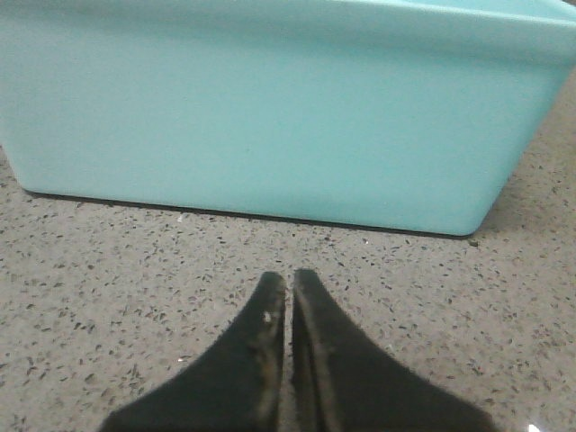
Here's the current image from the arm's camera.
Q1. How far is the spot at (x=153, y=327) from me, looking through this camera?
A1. 16.1 cm

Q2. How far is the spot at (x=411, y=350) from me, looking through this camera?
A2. 16.4 cm

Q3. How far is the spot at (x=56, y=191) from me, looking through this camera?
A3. 20.9 cm

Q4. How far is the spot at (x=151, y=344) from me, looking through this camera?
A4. 15.5 cm

